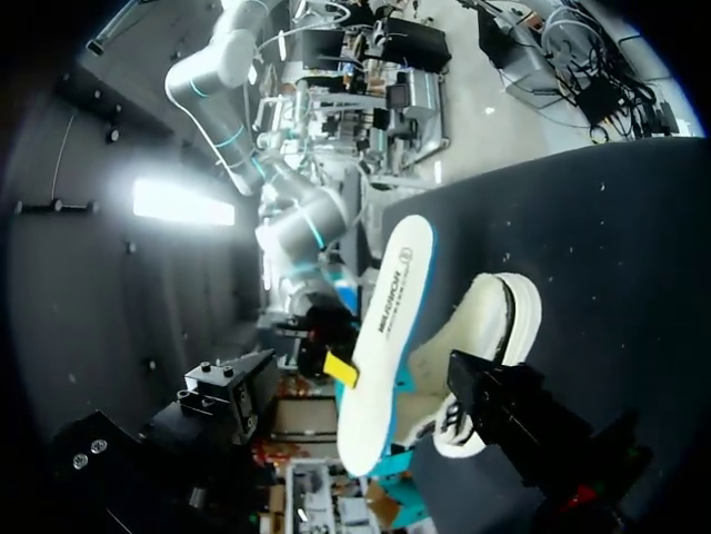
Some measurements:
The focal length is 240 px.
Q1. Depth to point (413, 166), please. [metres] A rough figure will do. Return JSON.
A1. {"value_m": 2.2}

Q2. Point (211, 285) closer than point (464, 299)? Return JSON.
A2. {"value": false}

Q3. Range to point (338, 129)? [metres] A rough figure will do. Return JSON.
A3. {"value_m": 3.2}

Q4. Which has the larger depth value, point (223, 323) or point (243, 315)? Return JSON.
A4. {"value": "point (243, 315)"}

